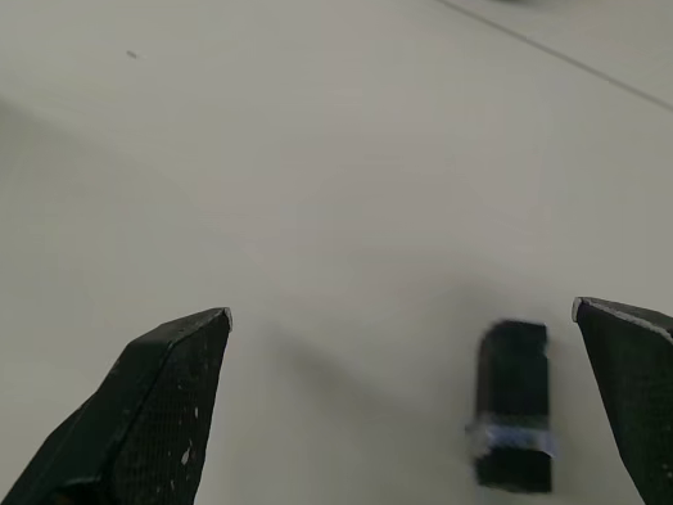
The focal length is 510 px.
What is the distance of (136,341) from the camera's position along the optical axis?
0.08 metres

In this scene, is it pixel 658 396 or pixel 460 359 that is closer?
pixel 658 396

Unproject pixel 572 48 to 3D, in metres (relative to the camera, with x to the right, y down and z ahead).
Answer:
(0.088, -0.076, 0.186)

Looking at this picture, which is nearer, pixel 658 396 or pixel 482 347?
pixel 658 396

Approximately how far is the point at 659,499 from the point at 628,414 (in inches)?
0.52

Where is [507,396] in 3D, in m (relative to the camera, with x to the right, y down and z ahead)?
(0.043, 0.036, 0.124)

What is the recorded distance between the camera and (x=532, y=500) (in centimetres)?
11.5

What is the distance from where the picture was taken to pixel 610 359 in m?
0.09

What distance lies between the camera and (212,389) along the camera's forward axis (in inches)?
3.62

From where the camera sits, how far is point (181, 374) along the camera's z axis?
0.254 ft

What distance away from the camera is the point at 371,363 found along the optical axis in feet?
0.43

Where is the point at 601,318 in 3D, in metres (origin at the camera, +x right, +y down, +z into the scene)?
(0.048, 0.012, 0.090)

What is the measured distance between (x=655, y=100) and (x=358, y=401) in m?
0.15

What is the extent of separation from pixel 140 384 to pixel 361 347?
2.94 inches

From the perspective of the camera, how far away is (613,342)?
8.6 cm

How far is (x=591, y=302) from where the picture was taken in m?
0.10

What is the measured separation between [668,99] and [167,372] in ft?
0.63

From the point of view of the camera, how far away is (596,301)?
0.10 meters

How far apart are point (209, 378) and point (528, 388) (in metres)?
0.08

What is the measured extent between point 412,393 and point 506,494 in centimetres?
3.2
